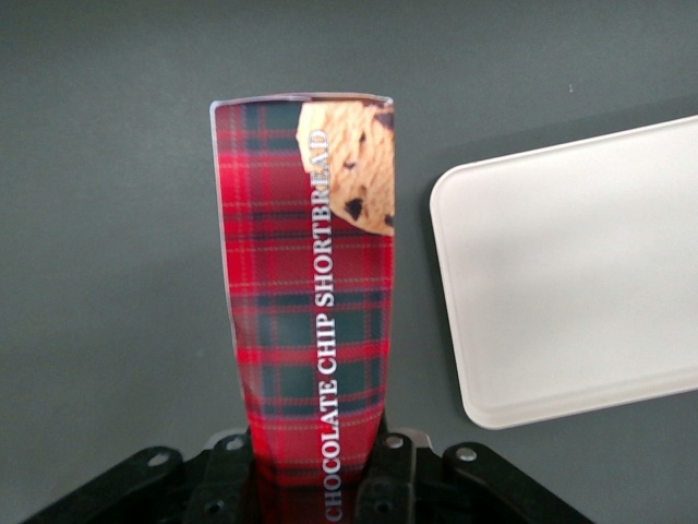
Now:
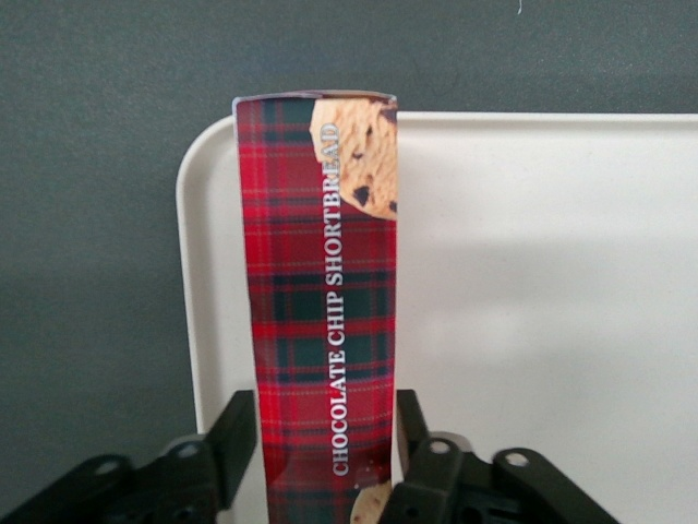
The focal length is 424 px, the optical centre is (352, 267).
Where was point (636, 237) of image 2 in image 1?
[655, 187]
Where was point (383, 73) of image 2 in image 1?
[509, 133]
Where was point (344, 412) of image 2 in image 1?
moved
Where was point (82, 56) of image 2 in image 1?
hidden
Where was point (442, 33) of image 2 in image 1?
[535, 108]
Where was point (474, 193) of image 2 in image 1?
[564, 182]
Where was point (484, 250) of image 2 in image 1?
[573, 209]
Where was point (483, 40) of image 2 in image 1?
[556, 106]
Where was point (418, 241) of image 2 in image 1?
[539, 212]
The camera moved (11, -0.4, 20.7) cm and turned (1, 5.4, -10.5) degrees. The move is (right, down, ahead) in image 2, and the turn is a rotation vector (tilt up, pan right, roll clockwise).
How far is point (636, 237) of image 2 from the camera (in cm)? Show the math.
Same point in image 1: (655, 187)
Lens distortion: small
Corrected for the turn = (655, 187) rotated by (-1, -5.4, 10.5) degrees = (606, 249)
Disparity in x = 606 − 636 = -30 px
Pixels from centre = 606 − 352 = 254 px
Depth = (focal length × move right − pixels from centre × move ahead) ÷ disparity = (424 × 11 − 254 × 20.7) ÷ (-30) = (4664 − 5257.8) ÷ (-30) = -593.8 ÷ (-30) = 19.8 cm
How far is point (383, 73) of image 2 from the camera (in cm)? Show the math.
Same point in image 1: (509, 133)
Lens distortion: small
Corrected for the turn = (509, 133) rotated by (-1, -5.4, 10.5) degrees = (485, 171)
Disparity in x = 485 − 383 = 102 px
Pixels from centre = 485 − 352 = 133 px
Depth = (focal length × move right − pixels from centre × move ahead) ÷ disparity = (424 × 11 − 133 × 20.7) ÷ 102 = (4664 − 2753.1) ÷ 102 = 1910.9 ÷ 102 = 18.7 cm
